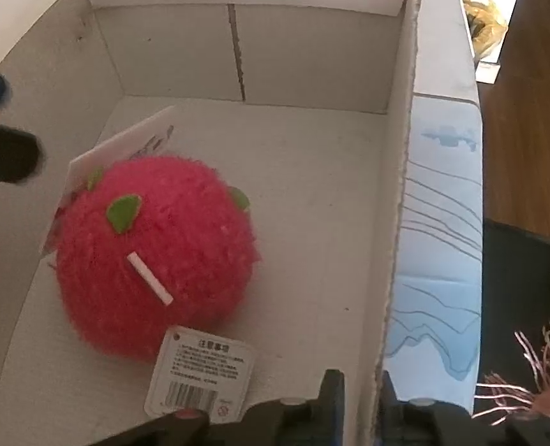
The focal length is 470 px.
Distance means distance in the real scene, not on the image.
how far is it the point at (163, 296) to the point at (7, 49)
~16.6 inches

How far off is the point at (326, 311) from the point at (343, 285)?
~0.7 inches

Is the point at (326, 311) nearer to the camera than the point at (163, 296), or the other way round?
the point at (163, 296)

